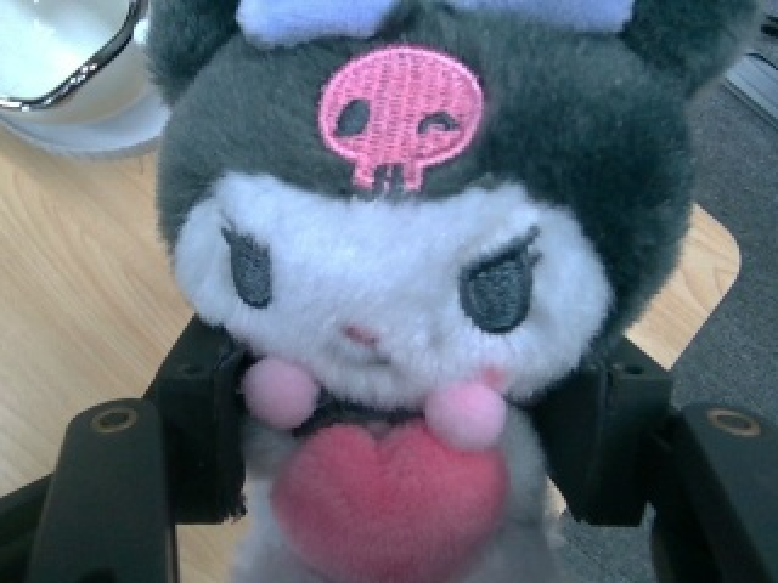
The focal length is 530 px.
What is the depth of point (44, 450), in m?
0.297
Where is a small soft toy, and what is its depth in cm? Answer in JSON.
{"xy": [424, 180], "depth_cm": 6.5}
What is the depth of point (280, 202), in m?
0.067
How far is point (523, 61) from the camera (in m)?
0.060
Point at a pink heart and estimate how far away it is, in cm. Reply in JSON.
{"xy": [387, 504], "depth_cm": 6.8}
